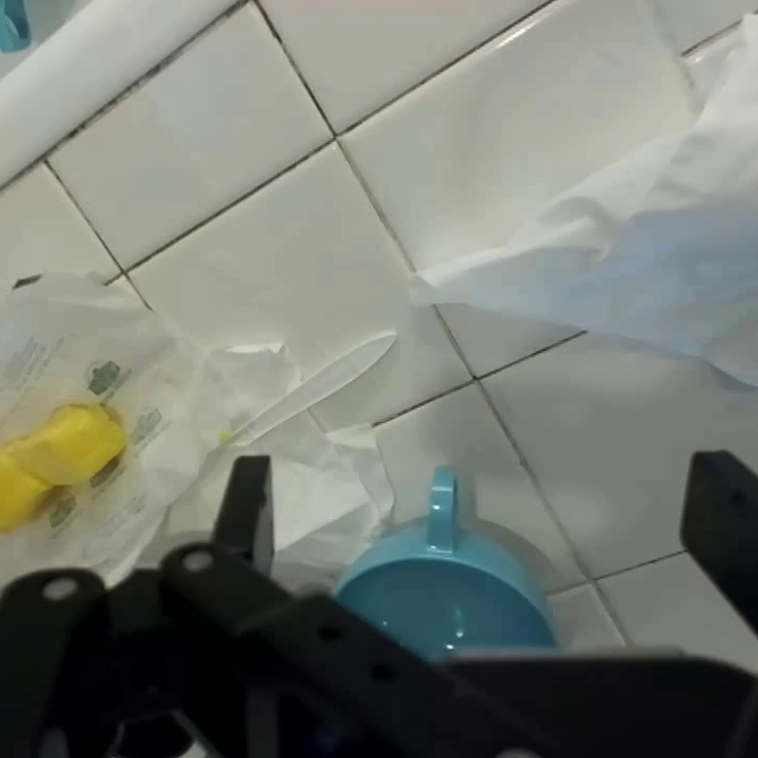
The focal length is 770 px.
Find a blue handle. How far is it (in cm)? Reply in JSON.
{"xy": [443, 498], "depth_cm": 29.9}
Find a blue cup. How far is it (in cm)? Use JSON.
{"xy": [434, 585], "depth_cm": 30.9}
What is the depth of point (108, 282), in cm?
33.9
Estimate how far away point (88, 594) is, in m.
0.10
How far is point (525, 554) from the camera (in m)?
0.35
